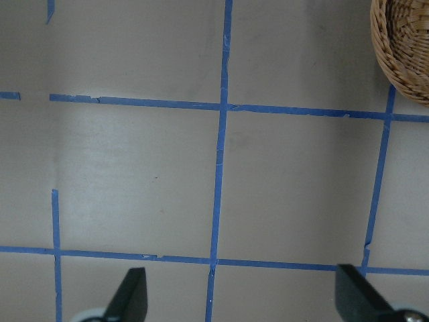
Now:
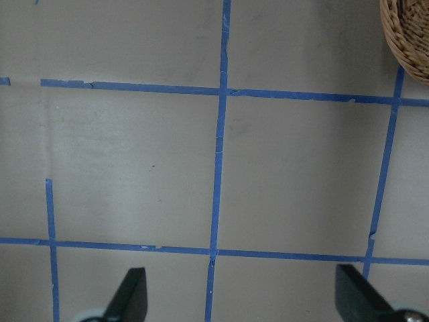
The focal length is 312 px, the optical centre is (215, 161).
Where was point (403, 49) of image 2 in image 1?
[393, 69]
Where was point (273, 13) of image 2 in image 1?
[271, 33]
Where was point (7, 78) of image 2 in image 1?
[17, 93]
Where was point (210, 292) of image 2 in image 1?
[210, 301]
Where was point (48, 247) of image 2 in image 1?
[53, 256]
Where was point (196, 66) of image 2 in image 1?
[197, 82]
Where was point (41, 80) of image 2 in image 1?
[50, 95]
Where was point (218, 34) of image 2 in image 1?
[219, 53]
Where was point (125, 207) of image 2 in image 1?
[128, 217]
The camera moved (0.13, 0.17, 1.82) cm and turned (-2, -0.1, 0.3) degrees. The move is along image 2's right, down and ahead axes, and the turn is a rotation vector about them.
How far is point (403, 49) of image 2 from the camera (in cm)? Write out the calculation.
Match in image 1: (393, 69)
Lens distortion: small
Corrected for the turn = (393, 69) rotated by (2, 0.1, -0.3) degrees = (395, 56)
Shift in x = 395 - 403 = -8 px, too small to triangulate
Estimated depth ~ 34.5 cm
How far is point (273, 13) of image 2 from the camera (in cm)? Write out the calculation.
Match in image 1: (271, 33)
Lens distortion: small
Corrected for the turn = (271, 33) rotated by (2, 0.1, -0.3) degrees = (272, 20)
Shift in y = 20 - 13 = 7 px, too small to triangulate
Estimated depth ~ 40.0 cm
